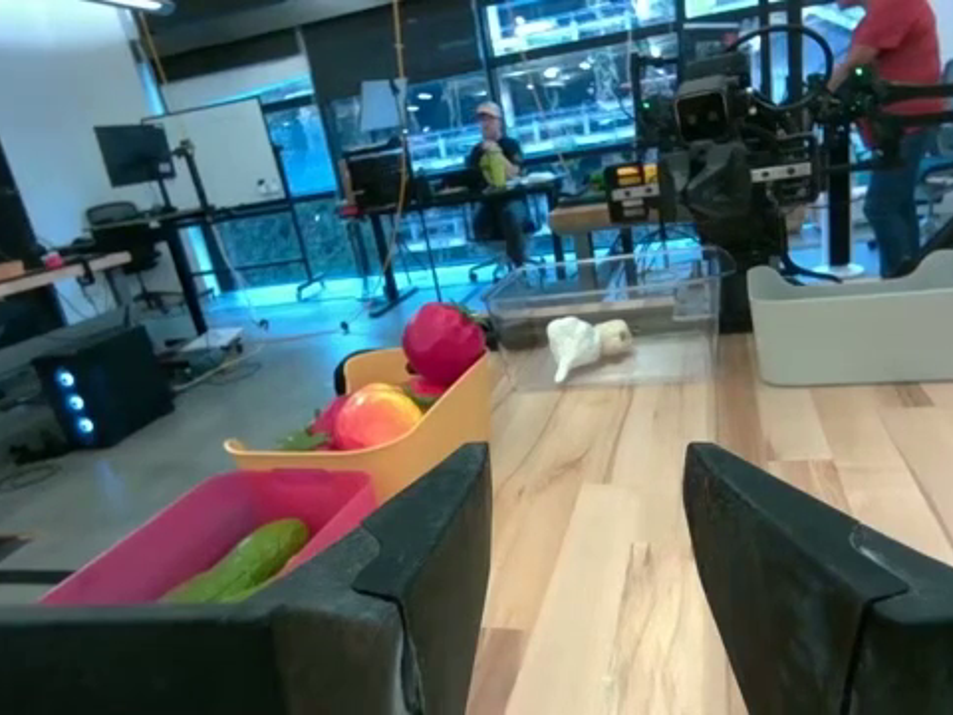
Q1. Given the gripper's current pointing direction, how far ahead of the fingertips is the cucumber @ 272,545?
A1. 225 mm

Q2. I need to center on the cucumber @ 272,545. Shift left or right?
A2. left

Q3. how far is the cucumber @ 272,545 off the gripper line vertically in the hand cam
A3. down: 176 mm

